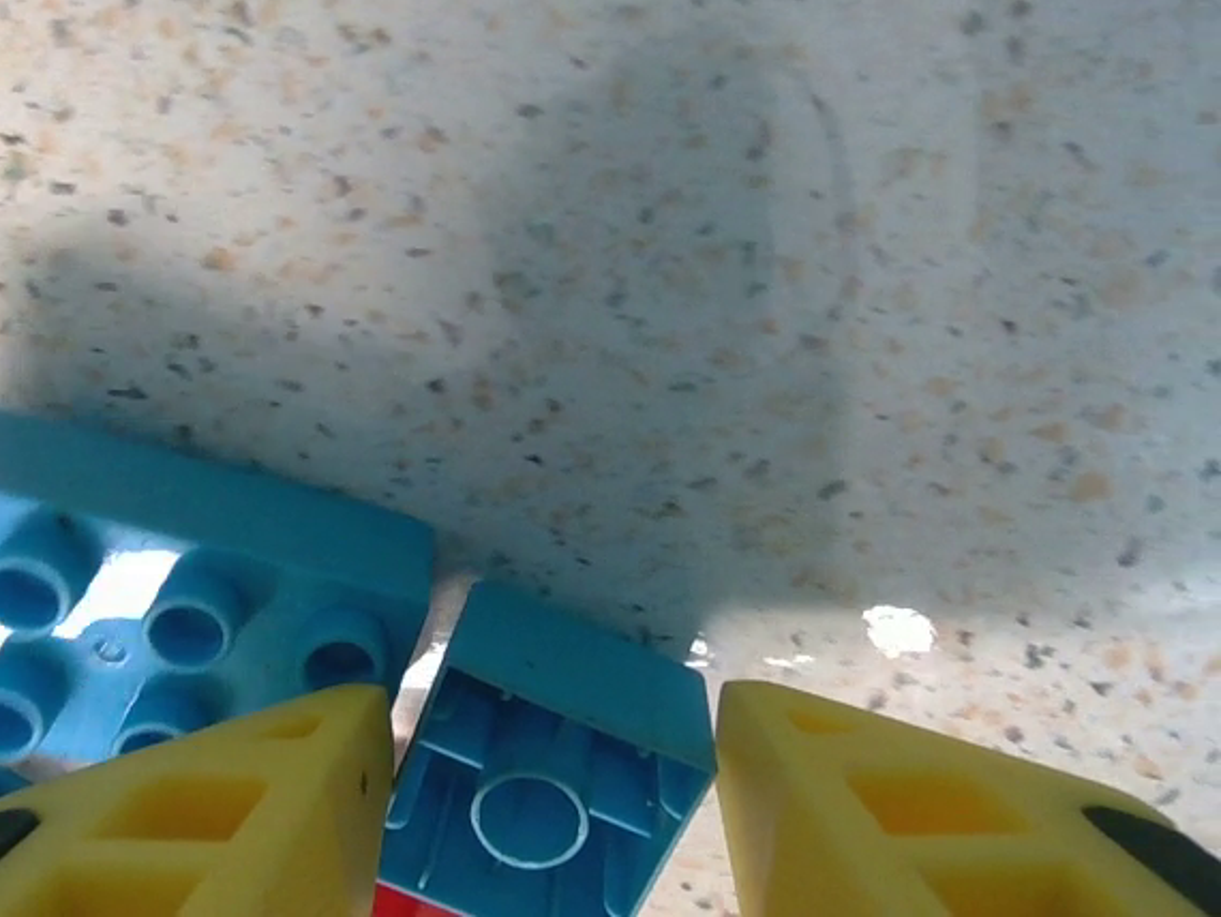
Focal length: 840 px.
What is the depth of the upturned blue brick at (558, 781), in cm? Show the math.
Physical span ≈ 3.1 cm
Edge pixels: (415, 724), (684, 832)
Apparent span = √((684 - 415)² + (832 - 724)²) = 290 px
Distance from the camera = focal length × physical span / apparent span = 840 × 3.1 / 290 = 9.0 cm
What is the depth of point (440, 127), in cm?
9.7
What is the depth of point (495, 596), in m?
0.108
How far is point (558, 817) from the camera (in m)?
0.088
